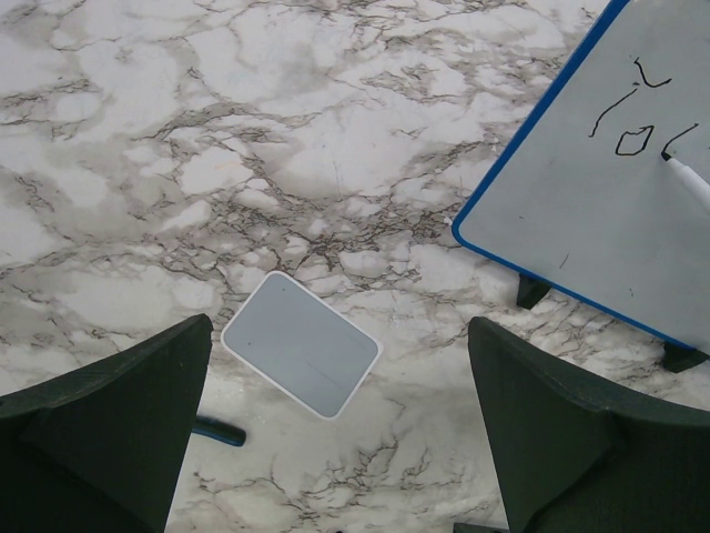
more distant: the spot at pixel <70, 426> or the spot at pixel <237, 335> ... the spot at pixel <237, 335>
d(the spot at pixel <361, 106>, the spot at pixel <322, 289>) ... 17.1 cm
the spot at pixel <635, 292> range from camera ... 32.5 cm
